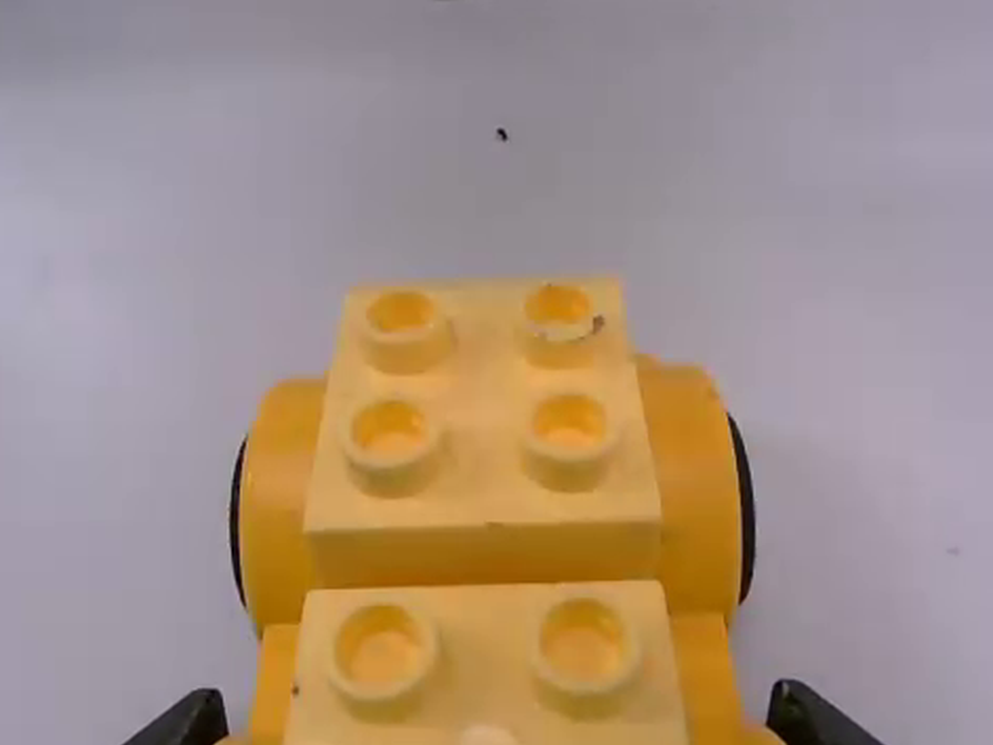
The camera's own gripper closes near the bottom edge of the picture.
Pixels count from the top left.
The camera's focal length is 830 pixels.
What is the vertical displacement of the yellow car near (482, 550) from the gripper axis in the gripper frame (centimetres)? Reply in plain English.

Jog 3.1 centimetres up.

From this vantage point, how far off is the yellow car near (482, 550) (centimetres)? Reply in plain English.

It's roughly 7.4 centimetres from the lens.

